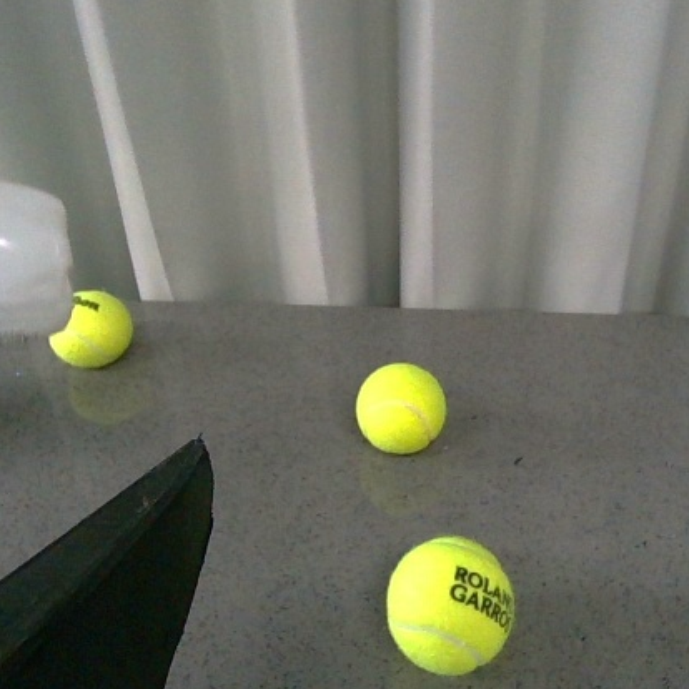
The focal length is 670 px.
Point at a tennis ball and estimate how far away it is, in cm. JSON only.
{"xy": [450, 601], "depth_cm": 32.5}
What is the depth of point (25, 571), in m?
0.070
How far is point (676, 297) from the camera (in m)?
0.736
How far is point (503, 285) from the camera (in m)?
0.730
